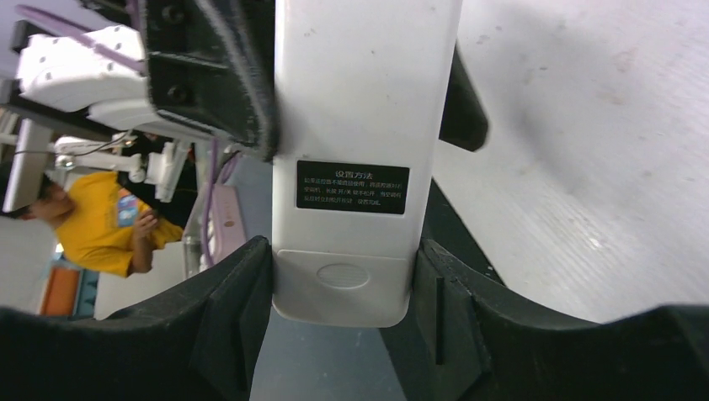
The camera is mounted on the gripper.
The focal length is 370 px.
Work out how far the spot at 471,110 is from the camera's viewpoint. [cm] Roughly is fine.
approximately 16cm

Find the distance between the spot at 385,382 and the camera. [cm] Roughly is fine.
approximately 33cm

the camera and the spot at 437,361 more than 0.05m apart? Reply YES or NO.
YES

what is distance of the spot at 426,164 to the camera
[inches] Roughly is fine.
approximately 5in

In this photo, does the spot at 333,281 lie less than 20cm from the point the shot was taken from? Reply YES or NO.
YES

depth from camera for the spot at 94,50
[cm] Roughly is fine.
approximately 32cm

